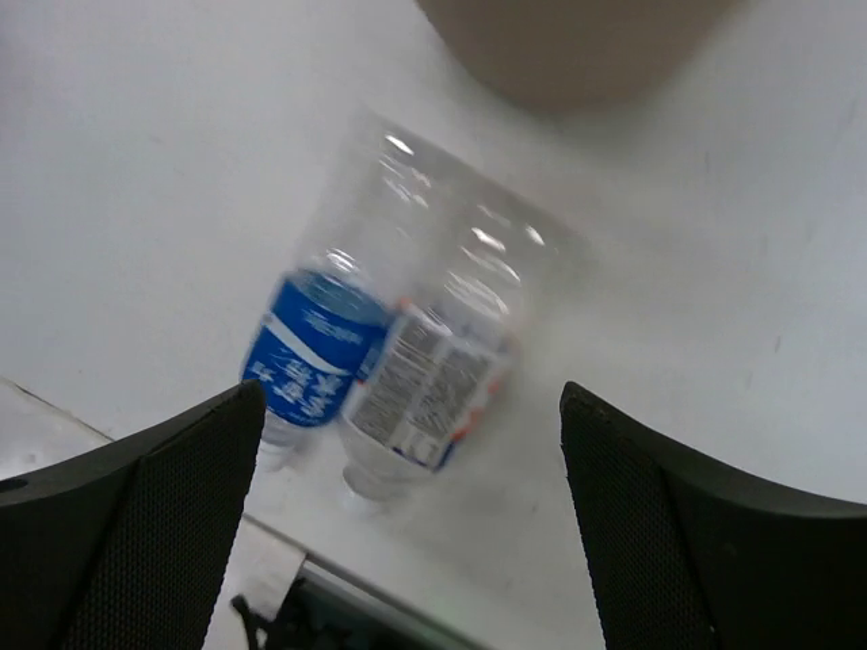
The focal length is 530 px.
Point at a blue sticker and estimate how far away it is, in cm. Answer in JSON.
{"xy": [308, 352], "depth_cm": 26.9}
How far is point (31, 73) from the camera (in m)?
0.341
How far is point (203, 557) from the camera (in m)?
0.110
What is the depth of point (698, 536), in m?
0.070
